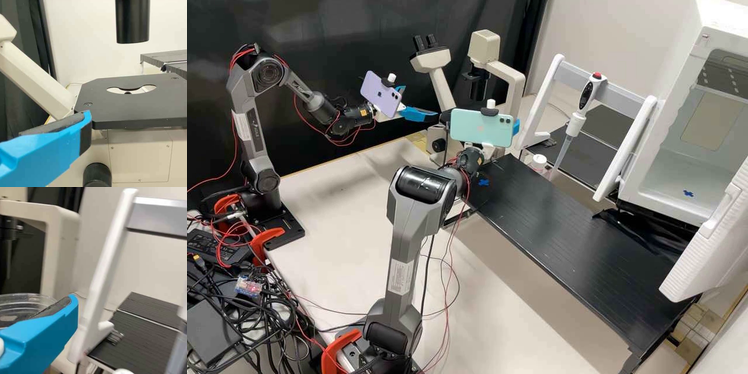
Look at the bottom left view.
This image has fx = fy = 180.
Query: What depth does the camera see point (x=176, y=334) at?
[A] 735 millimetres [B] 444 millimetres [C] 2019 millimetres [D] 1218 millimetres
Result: [B]
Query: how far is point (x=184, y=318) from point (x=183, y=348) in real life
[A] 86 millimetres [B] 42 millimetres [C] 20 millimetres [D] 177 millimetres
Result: [B]
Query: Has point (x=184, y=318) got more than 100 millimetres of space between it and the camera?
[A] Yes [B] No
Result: [A]
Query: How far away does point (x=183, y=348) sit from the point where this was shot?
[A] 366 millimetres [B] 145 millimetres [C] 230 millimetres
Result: [C]
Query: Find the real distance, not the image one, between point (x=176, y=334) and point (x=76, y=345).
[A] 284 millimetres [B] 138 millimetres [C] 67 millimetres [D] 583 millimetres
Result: [A]
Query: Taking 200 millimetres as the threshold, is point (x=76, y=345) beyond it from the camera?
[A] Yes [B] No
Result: [A]
